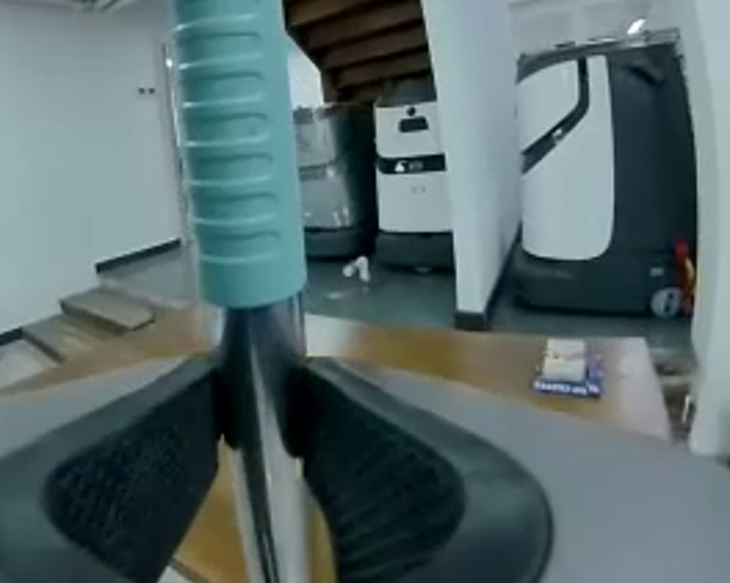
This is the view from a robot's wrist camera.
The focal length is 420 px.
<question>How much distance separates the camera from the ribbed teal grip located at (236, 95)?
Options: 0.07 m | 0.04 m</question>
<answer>0.07 m</answer>
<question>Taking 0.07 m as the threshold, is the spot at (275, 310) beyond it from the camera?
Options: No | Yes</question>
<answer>Yes</answer>
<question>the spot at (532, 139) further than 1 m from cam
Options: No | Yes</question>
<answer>Yes</answer>
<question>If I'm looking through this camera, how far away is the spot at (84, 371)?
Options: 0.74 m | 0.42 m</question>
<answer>0.74 m</answer>
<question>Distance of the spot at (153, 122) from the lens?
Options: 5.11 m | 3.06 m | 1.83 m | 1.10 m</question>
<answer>3.06 m</answer>
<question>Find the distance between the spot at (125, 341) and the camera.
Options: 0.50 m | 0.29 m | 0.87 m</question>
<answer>0.87 m</answer>
